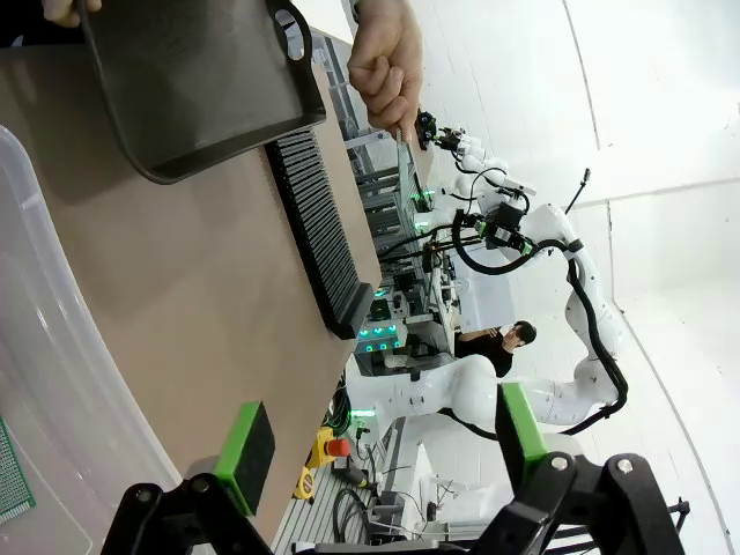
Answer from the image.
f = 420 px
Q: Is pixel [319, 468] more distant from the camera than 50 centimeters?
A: yes
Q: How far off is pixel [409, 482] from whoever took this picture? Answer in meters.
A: 1.254 meters
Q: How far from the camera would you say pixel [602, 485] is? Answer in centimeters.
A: 9.4 centimeters
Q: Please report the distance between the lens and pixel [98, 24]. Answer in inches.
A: 9.8 inches
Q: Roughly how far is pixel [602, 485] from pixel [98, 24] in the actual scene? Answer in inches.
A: 16.8 inches
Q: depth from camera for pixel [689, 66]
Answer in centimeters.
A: 308.3 centimeters
